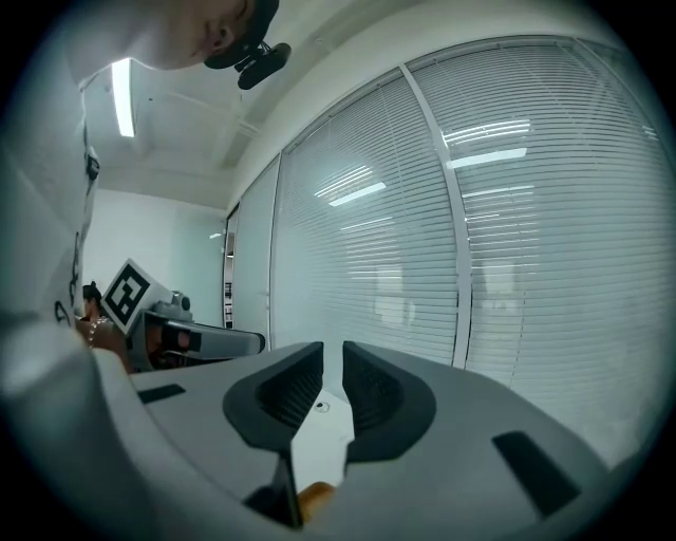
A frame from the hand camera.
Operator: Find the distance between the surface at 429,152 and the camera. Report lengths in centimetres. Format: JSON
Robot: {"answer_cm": 44}
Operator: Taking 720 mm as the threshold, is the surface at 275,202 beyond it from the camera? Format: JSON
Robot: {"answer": true}
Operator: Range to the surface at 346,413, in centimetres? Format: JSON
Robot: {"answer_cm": 50}
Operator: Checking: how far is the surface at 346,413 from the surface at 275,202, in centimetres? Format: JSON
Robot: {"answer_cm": 135}
